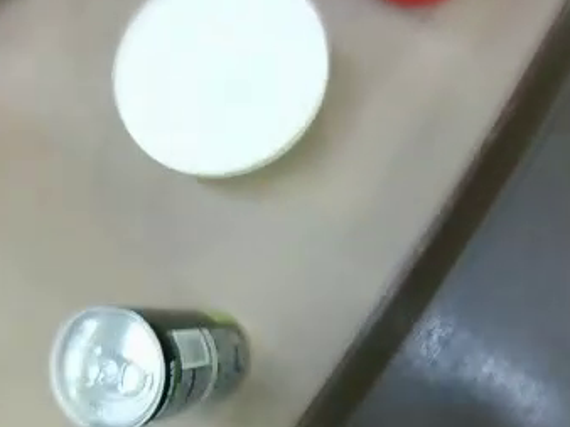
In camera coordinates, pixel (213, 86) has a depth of 31.0 cm.
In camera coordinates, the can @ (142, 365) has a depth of 22.5 cm.
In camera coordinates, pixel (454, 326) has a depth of 30.5 cm.
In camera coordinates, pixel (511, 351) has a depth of 29.5 cm.
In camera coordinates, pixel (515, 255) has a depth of 30.4 cm.
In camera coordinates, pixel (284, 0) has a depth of 30.7 cm.
